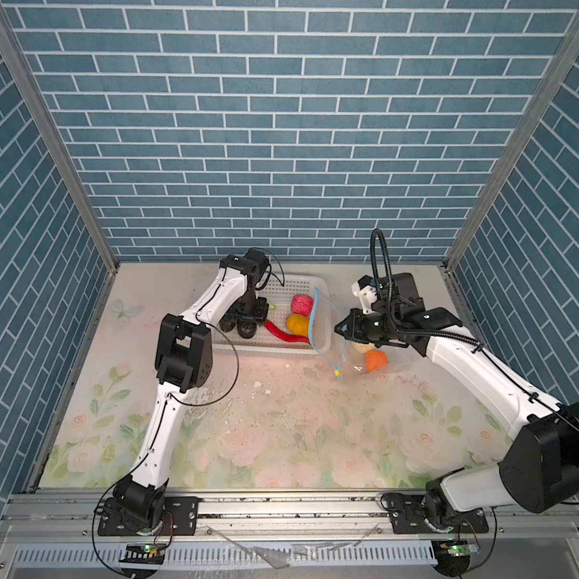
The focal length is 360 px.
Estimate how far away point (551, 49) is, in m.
0.78
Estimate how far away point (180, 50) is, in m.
0.78
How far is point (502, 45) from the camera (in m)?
0.78
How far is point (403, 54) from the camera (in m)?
0.78
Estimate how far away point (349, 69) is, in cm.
80.7
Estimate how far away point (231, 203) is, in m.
1.09
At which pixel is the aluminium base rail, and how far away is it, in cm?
(40, 535), 73.6 cm
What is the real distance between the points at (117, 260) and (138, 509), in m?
0.86
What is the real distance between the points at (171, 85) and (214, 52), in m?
0.13
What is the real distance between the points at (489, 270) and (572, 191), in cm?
33.1
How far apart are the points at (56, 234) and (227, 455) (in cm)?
72.7
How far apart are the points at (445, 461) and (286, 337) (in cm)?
48.9
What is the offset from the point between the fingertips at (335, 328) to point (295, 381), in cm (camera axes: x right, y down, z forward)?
-8.6, 15.4, 11.6
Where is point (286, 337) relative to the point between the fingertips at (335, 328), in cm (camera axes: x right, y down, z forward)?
-10.6, 4.2, 17.8
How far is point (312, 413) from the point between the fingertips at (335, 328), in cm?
23.4
